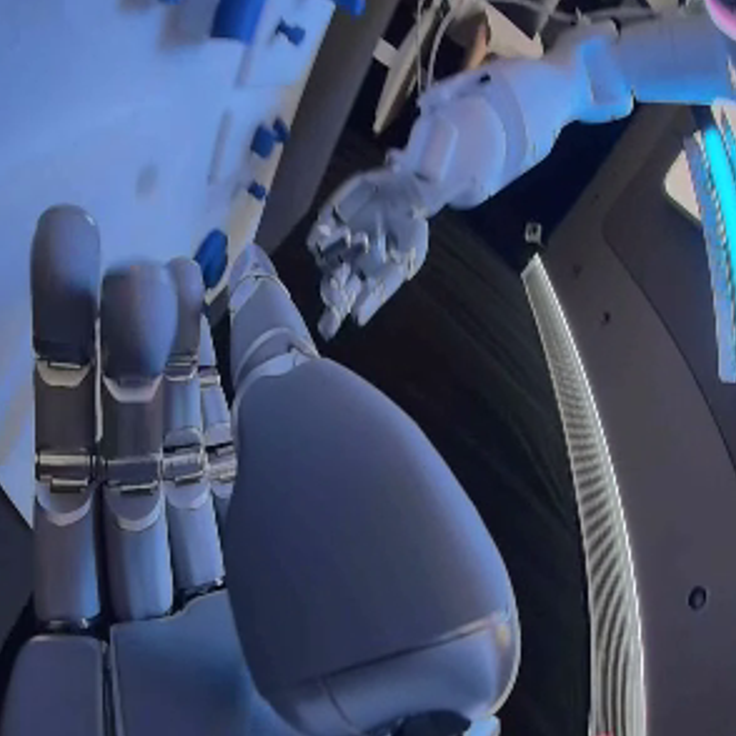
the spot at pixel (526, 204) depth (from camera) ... 2.88 meters
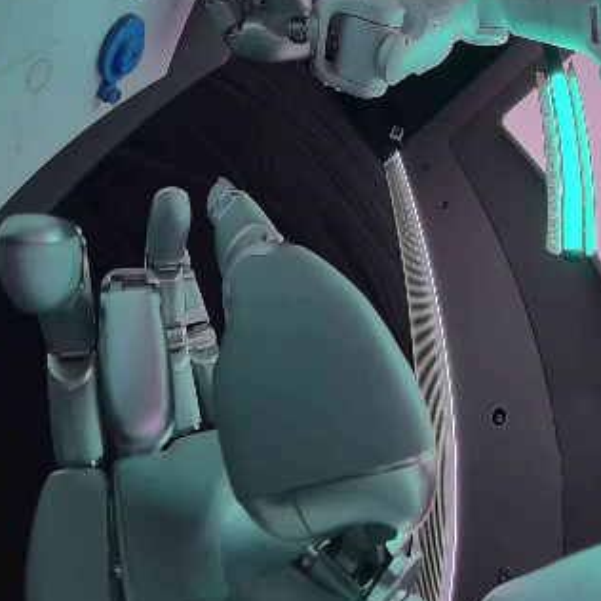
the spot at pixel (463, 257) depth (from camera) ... 1.99 meters
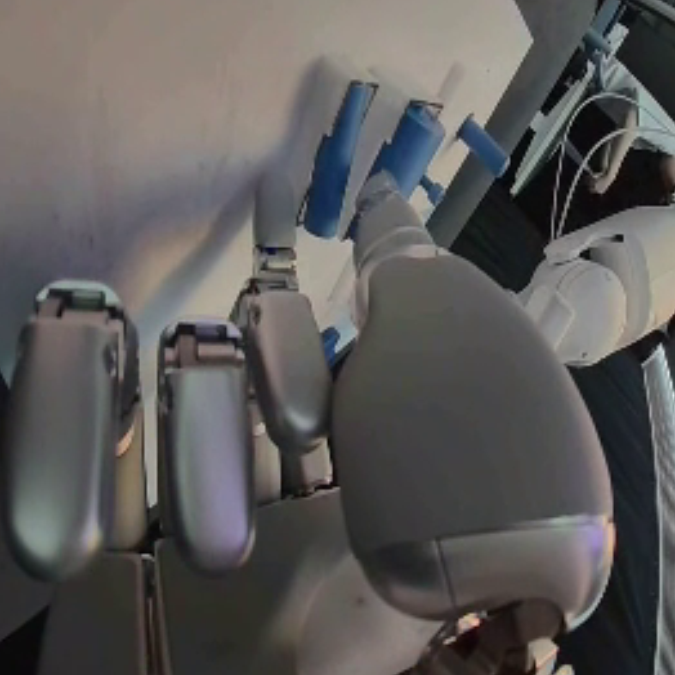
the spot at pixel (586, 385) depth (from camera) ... 1.68 meters
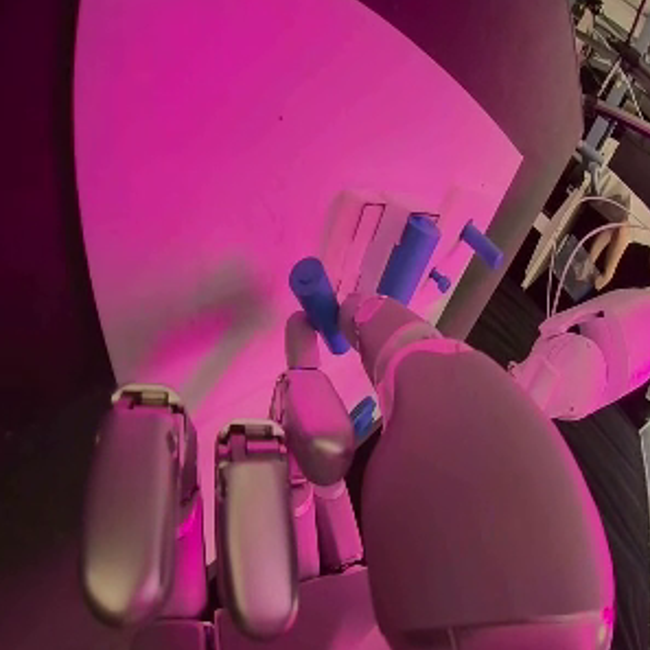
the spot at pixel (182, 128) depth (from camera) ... 0.08 meters
